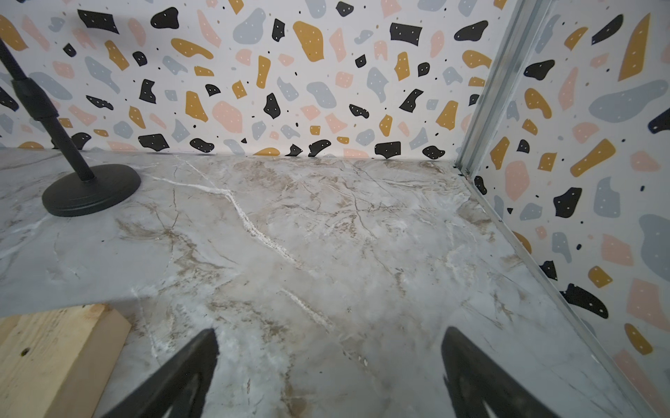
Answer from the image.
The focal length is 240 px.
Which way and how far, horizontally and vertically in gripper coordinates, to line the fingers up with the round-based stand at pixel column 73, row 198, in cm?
36.5 cm to the left, 4.9 cm down.

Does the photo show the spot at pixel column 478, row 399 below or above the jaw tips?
Below.

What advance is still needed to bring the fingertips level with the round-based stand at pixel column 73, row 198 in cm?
23.7 cm.

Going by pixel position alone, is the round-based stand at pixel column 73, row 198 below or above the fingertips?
Above.

